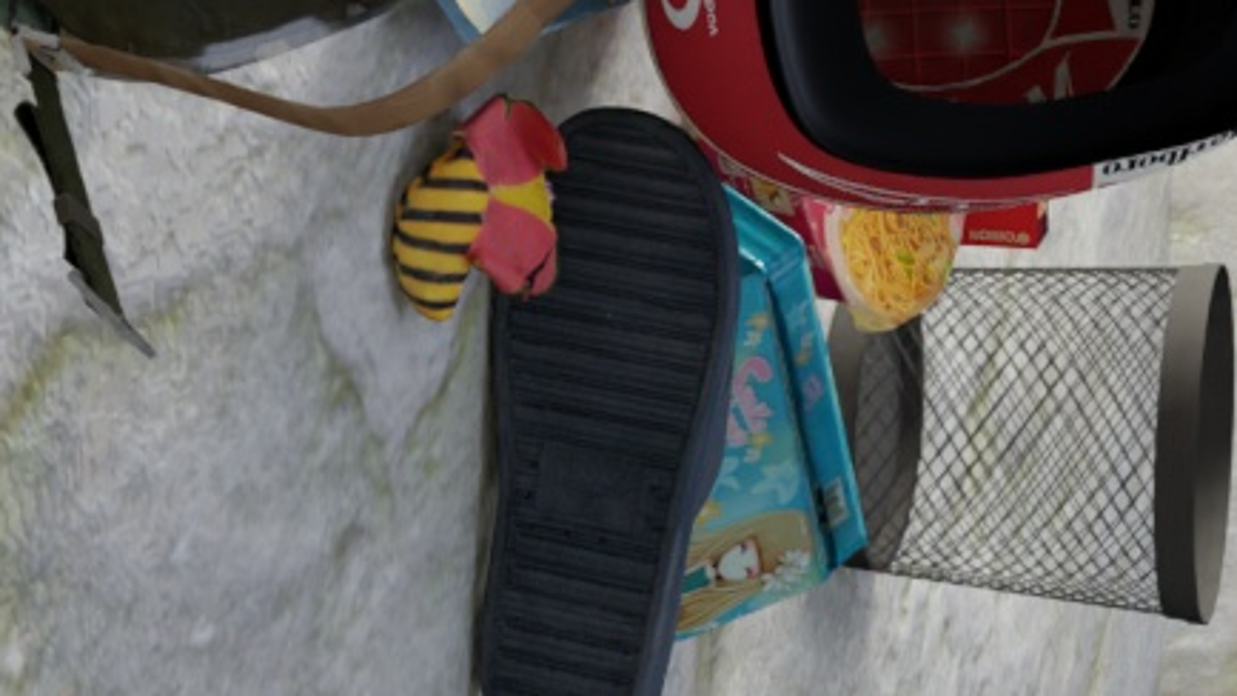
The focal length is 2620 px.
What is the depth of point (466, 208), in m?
0.973
